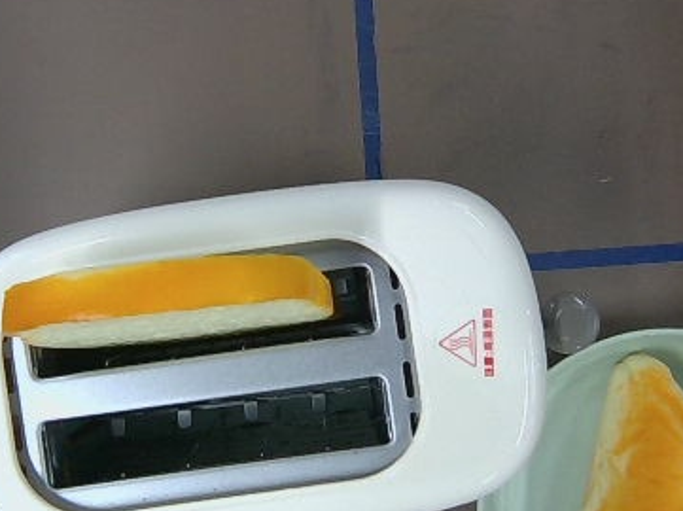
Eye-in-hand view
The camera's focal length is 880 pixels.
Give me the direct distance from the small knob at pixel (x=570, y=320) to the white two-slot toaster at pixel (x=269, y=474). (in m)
0.131 m
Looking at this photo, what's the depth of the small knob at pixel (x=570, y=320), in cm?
34.7 cm
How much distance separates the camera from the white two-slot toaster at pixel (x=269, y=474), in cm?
32.2 cm
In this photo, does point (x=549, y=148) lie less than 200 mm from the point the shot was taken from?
Nope
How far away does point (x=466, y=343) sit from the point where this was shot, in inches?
12.6 in
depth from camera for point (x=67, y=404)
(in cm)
32.1 cm
